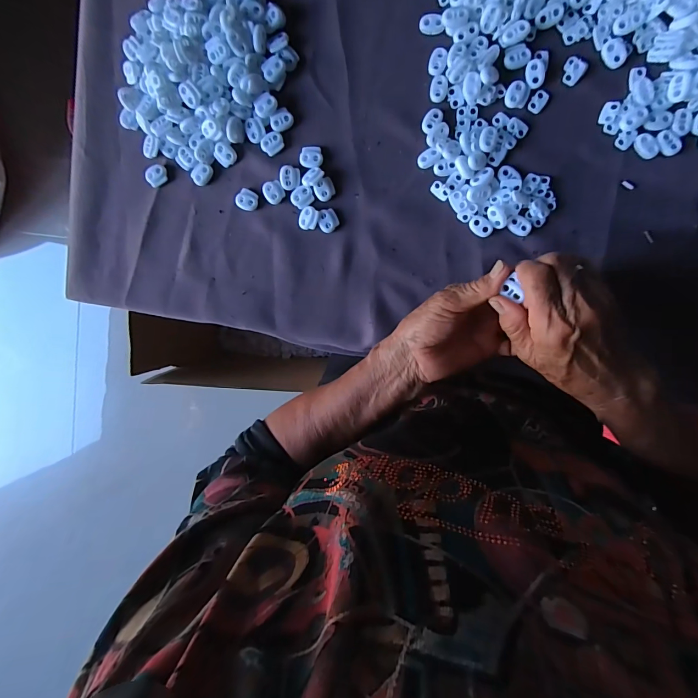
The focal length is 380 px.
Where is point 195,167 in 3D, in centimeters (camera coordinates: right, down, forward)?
(-15.1, -18.0, 36.1)

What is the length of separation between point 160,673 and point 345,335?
0.269m

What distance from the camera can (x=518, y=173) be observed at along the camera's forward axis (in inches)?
12.81

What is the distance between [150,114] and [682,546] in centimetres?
52.1

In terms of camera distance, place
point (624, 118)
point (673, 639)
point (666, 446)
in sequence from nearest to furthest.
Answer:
point (673, 639)
point (666, 446)
point (624, 118)

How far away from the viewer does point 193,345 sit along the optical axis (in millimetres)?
974

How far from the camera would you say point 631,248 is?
326mm

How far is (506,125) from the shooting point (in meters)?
0.322

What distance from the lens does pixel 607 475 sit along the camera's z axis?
25.3cm

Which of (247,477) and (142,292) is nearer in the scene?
(247,477)

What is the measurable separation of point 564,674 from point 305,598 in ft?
0.362

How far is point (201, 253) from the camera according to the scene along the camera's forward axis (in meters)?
0.382

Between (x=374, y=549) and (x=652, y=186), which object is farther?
(x=652, y=186)

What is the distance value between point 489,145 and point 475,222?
0.218 ft

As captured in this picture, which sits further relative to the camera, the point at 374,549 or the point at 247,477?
the point at 247,477

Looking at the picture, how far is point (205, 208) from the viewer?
37.2 cm

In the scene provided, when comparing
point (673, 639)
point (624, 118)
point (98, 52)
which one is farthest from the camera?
point (98, 52)

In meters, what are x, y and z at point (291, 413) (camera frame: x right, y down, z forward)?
(-0.053, 0.057, 0.348)

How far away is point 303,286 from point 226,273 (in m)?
0.082

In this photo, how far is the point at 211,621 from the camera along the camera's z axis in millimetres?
179

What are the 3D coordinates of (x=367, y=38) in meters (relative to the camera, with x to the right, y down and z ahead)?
(0.016, -0.285, 0.326)

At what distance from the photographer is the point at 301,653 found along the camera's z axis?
0.553ft

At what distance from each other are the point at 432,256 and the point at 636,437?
21.4 centimetres
